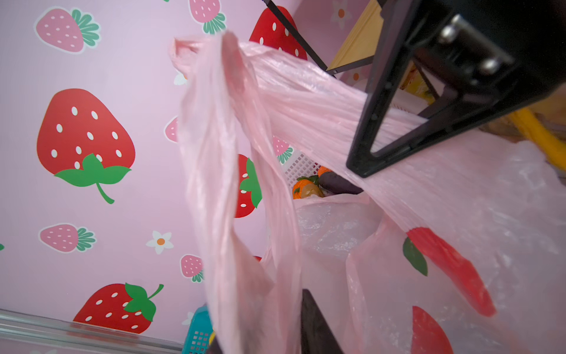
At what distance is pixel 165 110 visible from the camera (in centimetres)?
45.5

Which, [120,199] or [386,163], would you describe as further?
[120,199]

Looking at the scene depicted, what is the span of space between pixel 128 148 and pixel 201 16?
31.5 centimetres

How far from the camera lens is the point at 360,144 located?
11.3 cm

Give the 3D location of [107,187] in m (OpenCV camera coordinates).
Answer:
(-0.385, 0.002, 0.457)

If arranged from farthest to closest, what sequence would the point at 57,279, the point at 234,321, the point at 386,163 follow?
the point at 57,279, the point at 386,163, the point at 234,321

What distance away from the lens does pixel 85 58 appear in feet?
1.282

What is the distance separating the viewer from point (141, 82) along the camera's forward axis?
1.401 ft

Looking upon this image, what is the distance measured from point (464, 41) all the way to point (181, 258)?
2.068ft

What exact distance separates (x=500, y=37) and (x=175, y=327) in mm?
785

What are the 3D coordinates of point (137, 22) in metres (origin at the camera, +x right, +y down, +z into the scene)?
(-0.277, -0.308, 0.399)

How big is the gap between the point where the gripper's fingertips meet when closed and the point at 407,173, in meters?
0.108

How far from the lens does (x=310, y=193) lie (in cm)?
43.8

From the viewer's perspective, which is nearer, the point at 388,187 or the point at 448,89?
the point at 448,89

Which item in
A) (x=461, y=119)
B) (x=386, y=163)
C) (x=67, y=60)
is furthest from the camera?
(x=67, y=60)

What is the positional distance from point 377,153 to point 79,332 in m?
0.763

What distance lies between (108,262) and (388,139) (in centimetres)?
64.9

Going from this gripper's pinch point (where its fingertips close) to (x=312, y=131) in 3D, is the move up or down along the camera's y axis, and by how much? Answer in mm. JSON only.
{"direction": "up", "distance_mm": 86}

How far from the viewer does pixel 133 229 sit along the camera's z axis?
49.7 centimetres

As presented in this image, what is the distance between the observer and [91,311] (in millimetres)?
509

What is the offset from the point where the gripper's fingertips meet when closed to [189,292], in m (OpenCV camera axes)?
(-0.250, 0.242, 0.490)

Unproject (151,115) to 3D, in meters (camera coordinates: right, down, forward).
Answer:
(-0.279, -0.149, 0.449)

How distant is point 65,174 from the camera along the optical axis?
0.426 meters

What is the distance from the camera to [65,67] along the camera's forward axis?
385 mm

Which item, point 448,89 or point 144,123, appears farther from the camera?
point 144,123

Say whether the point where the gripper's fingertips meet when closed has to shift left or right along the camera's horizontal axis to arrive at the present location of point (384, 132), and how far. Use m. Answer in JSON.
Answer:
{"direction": "right", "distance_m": 0.067}

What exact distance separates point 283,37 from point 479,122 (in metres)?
0.512
